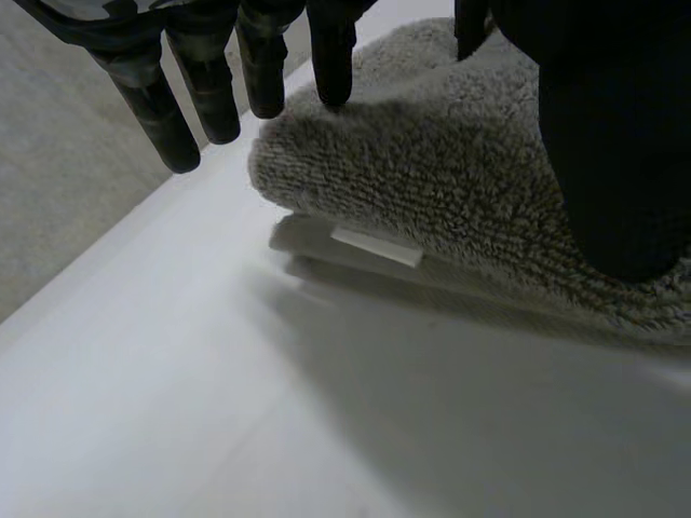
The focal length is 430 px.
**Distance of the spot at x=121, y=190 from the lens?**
0.599 metres, roughly.

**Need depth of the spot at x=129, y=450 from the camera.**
0.189 metres.

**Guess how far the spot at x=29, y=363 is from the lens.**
Close to 0.346 metres.

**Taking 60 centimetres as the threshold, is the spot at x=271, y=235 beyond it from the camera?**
no

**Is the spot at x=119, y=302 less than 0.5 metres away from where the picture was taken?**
yes

